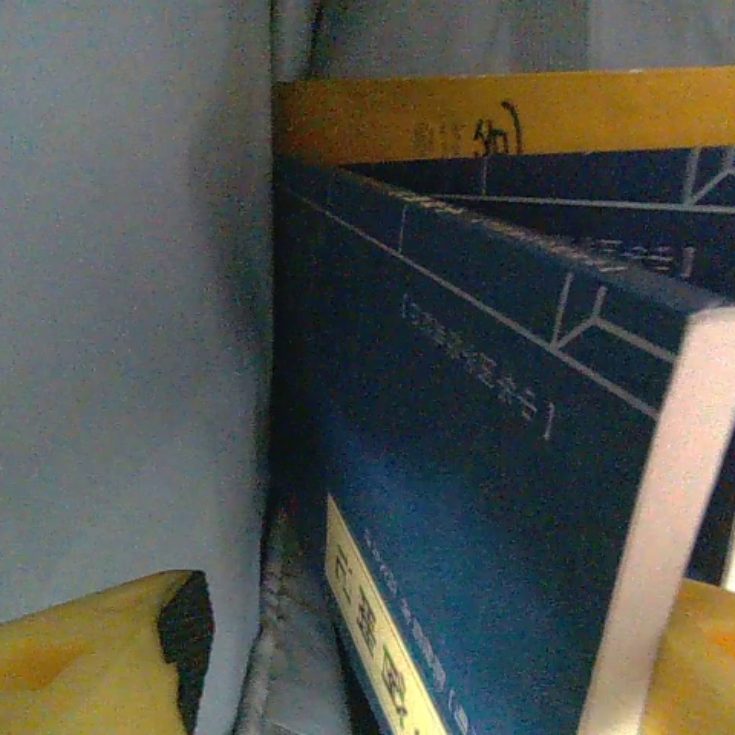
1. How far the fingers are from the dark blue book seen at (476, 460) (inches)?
1.1 inches.
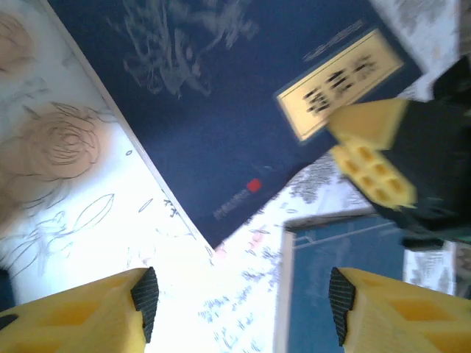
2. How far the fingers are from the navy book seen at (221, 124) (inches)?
3.3 inches.
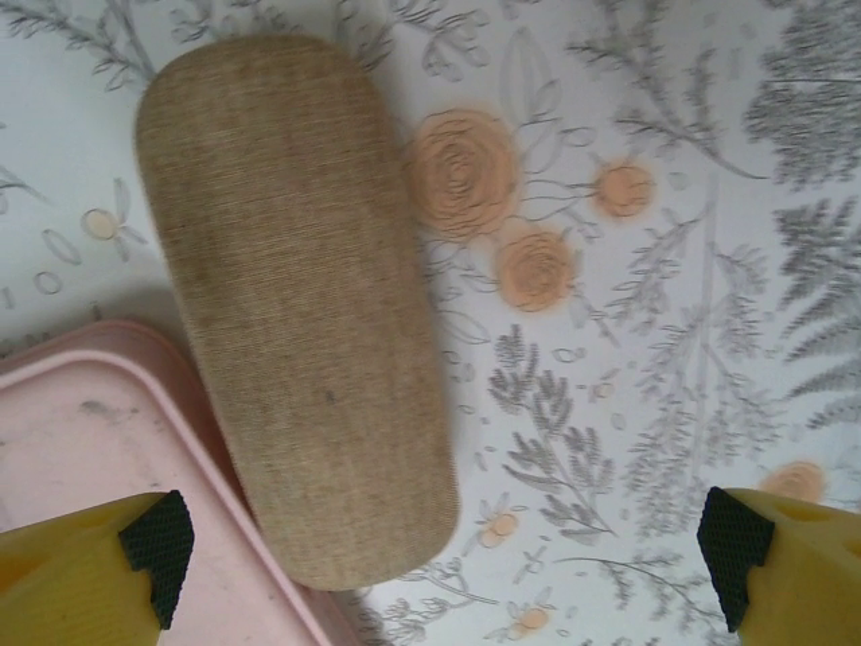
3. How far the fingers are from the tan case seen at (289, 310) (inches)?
2.4 inches.
